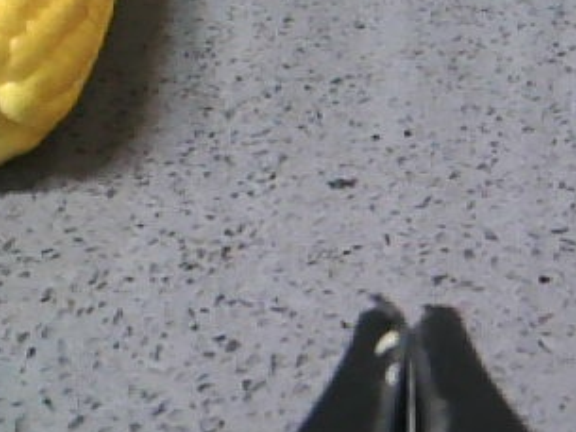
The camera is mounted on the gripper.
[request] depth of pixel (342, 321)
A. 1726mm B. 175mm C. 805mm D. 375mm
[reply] B.
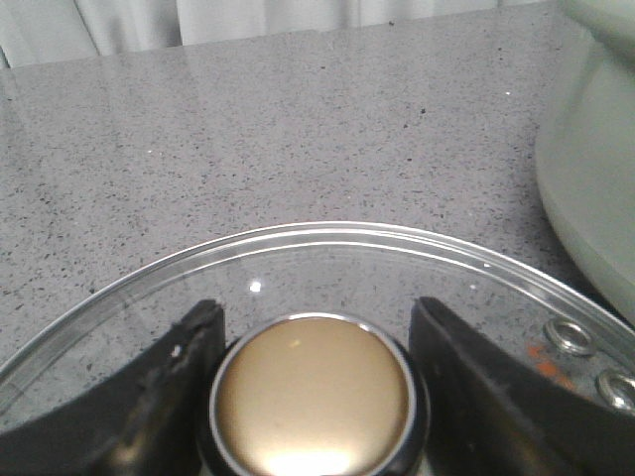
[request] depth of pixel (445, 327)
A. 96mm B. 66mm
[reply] A.
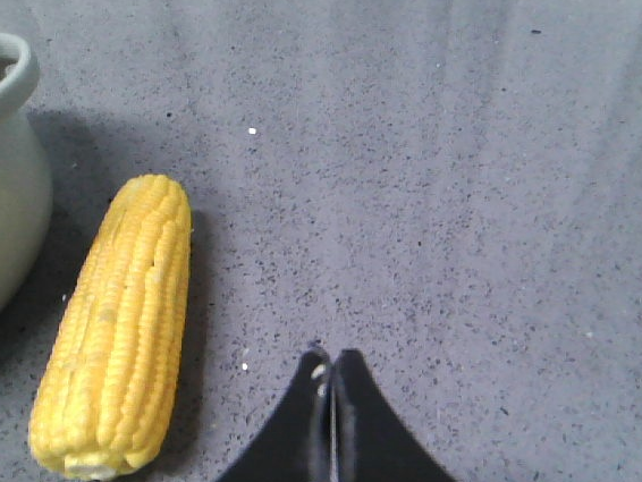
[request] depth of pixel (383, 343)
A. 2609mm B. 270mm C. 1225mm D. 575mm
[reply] B.
